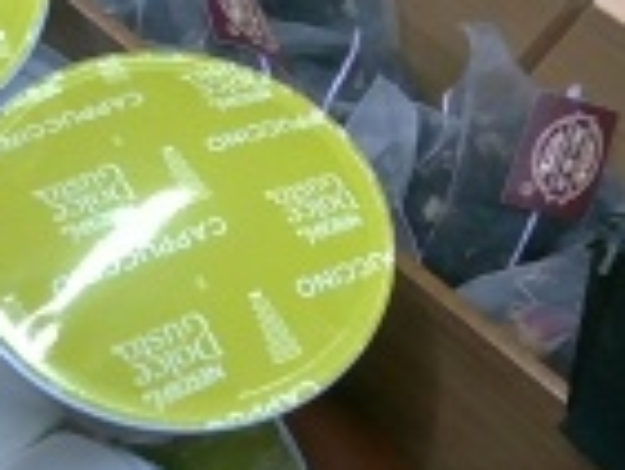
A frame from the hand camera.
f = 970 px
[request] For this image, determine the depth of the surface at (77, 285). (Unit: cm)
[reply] approximately 10.6 centimeters
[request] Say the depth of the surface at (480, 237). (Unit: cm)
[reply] approximately 17.7 centimeters
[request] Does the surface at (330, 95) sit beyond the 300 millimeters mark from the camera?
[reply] no
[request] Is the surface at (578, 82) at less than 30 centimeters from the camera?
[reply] yes
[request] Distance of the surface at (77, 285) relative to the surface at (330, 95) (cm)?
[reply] approximately 7.9 centimeters
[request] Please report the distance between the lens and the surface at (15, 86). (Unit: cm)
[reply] approximately 13.8 centimeters
